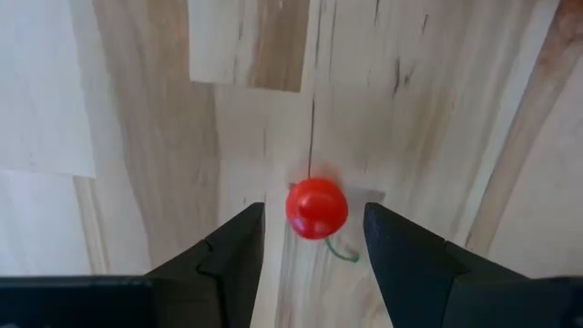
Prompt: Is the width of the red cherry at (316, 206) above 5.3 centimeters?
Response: no

